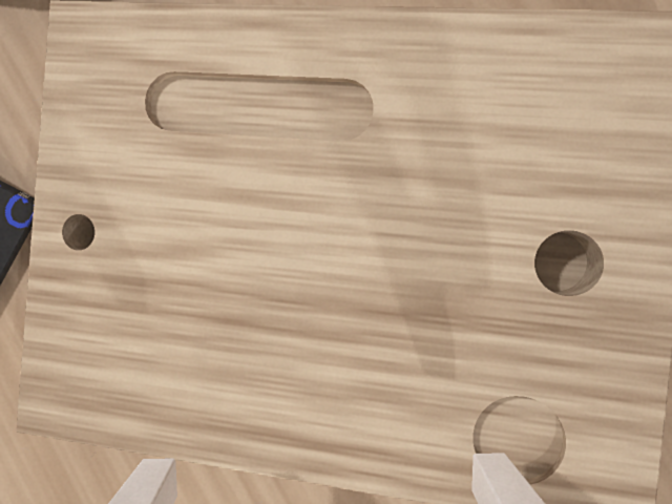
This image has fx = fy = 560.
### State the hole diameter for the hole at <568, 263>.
roughly 1.8 cm

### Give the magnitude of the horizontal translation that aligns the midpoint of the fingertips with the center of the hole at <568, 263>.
roughly 7.9 cm

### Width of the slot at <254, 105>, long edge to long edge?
roughly 1.8 cm

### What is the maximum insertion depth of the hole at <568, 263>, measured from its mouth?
roughly 1.7 cm

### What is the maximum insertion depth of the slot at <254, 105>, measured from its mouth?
roughly 0.4 cm

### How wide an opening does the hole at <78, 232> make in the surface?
roughly 1.2 cm

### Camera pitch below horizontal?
roughly 80°

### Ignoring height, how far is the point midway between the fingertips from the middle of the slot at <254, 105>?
roughly 10.0 cm

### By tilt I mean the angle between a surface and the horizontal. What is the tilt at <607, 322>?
roughly 0°

